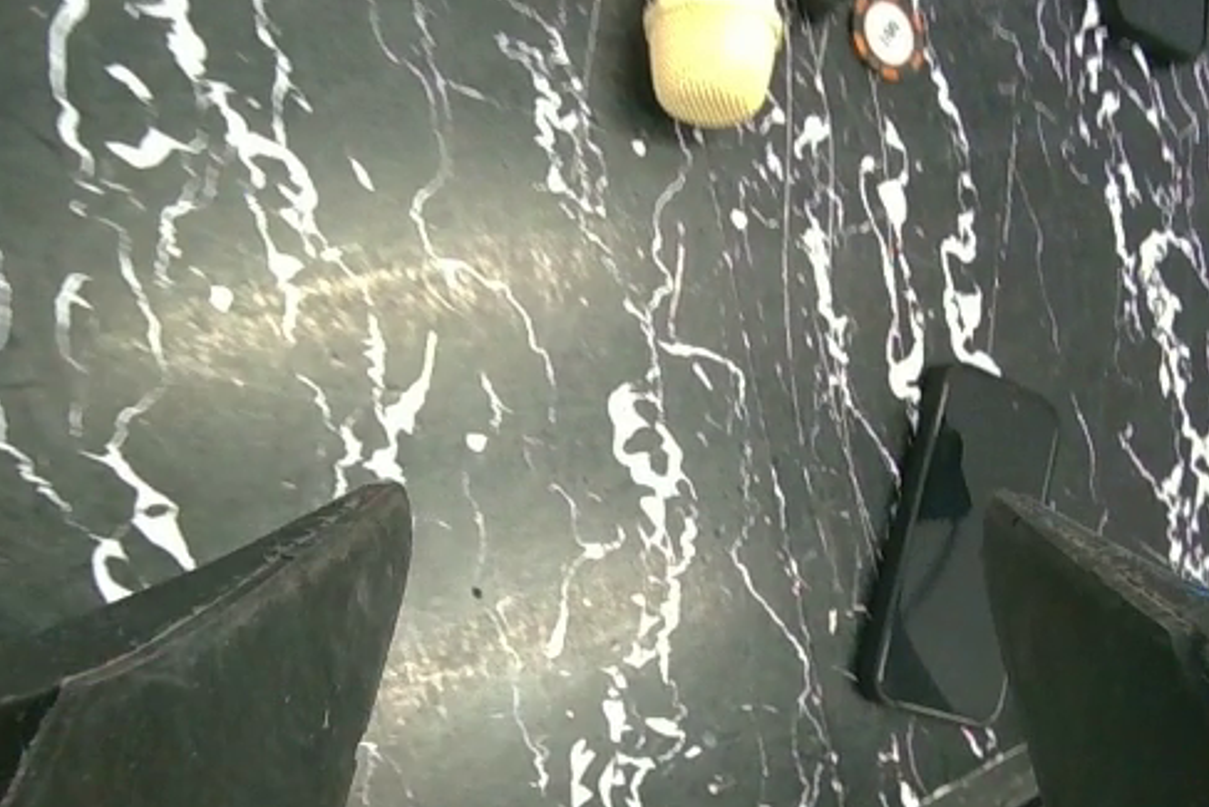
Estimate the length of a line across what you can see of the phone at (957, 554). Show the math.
Physical size ≈ 14.9 cm
Endpoints: (932, 714), (986, 373)
Size in pixels = √((986 − 932)² + (714 − 373)²) = 345 px
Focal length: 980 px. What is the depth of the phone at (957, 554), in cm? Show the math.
Depth = focal length × physical size ÷ size in pixels = 980 × 14.9 ÷ 345 = 42.3 cm
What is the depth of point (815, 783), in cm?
38.7
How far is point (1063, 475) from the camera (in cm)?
46.4
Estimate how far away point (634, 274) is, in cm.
36.2
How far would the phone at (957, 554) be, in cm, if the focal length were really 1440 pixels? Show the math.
Depth = focal length × physical size ÷ size in pixels = 1440 × 14.9 ÷ 345 = 62.2 cm
